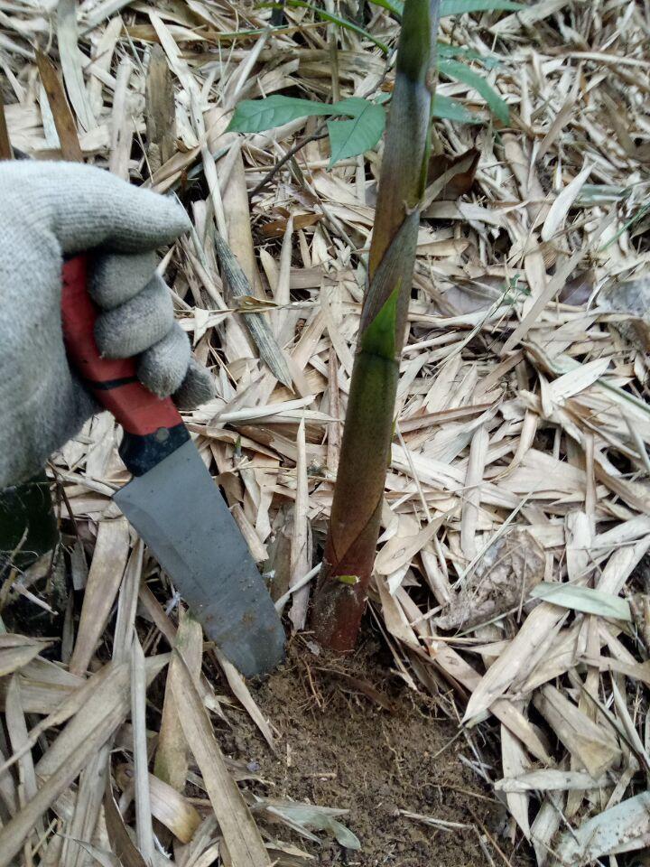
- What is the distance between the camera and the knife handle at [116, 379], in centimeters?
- 46.9 centimeters
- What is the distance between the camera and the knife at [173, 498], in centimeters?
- 51.3 centimeters
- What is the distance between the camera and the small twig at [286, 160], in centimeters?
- 70.8 centimeters
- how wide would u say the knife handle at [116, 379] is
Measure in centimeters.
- 2.4 centimeters
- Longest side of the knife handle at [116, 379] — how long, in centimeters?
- 10.8 centimeters
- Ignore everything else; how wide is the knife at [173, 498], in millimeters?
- 49 millimeters
